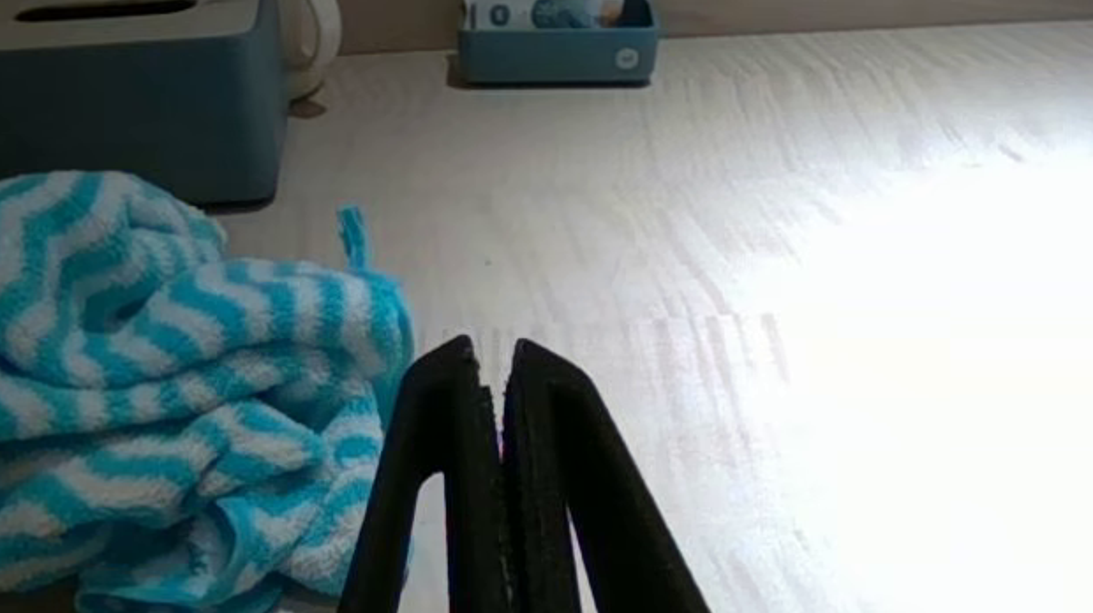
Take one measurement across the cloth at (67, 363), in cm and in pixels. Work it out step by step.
Real span: about 12.4 cm
Edges: (44, 584), (88, 172)
Span in the image = sqrt((88 - 44)^2 + (584 - 172)^2) = 414 px
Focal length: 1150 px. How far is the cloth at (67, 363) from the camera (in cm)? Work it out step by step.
Depth = focal length * real span / span in the image = 1150 * 12.4 / 414 = 34.4 cm
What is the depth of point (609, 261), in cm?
51.6
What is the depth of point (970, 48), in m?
0.696
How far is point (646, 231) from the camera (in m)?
0.539
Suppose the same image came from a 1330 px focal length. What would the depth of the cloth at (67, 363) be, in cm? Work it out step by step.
Depth = focal length * real span / span in the image = 1330 * 12.4 / 414 = 39.8 cm
